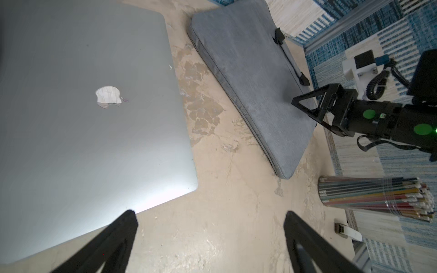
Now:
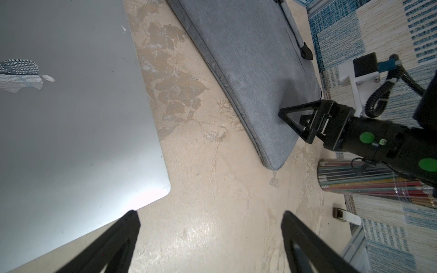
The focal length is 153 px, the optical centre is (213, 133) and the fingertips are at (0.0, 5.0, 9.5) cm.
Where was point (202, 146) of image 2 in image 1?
[220, 155]
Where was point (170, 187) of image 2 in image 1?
[197, 184]
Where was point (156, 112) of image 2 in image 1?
[188, 126]
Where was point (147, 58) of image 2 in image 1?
[183, 86]
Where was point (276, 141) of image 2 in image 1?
[286, 155]
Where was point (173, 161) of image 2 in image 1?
[199, 165]
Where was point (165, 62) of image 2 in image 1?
[195, 89]
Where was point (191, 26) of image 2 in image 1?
[213, 65]
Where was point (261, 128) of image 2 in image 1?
[274, 145]
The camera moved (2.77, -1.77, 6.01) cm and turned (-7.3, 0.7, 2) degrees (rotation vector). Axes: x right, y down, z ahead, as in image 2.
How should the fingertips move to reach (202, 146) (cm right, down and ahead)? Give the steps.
In image 1: (220, 155)
Lens distortion: small
Without the rotation = (220, 155) rotated by (7.3, -0.7, -2) degrees = (218, 135)
Shift in x = 218 − 202 = 16 px
Pixels from centre = 218 − 213 = 5 px
Depth = (focal length × move right − pixels from centre × move ahead) ÷ shift = (153 × 2.77 − 5 × 6.01) ÷ 16 = (423.81 − 30.05) ÷ 16 = 393.76 ÷ 16 = 24.6 cm
Right of the camera = (x − centre x) × depth ÷ focal length = (202 − 213) × 24.6 ÷ 153 = -1.8 cm
Down from the camera = (y − centre y) × depth ÷ focal length = (146 − 133) × 24.6 ÷ 153 = 2.1 cm
Offset = (right, down, depth) − fingertips = (-1.8, 2.1, 24.6) − (0.0, 5.0, 9.5) = (-1.8, -2.9, 15.1) cm
Would the fingertips close on that exact spot? no
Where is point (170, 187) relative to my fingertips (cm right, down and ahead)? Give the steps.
In image 1: (197, 184)
Lens distortion: small
Without the rotation = (197, 184) rotated by (7.3, -0.7, -2) degrees = (197, 164)
Shift in x = 197 − 170 = 27 px
Pixels from centre = 197 − 213 = -16 px
Depth = (focal length × move right − pixels from centre × move ahead) ÷ shift = (153 × 2.77 − (-16) × 6.01) ÷ 27 = (423.81 − (-96.16)) ÷ 27 = 519.97 ÷ 27 = 19.3 cm
Right of the camera ≈ -5.5 cm
Down from the camera ≈ 6.4 cm
Offset = (right, down, depth) − fingertips = (-5.5, 6.4, 19.3) − (0.0, 5.0, 9.5) = (-5.5, 1.4, 9.8) cm
Would the fingertips close on that exact spot? no
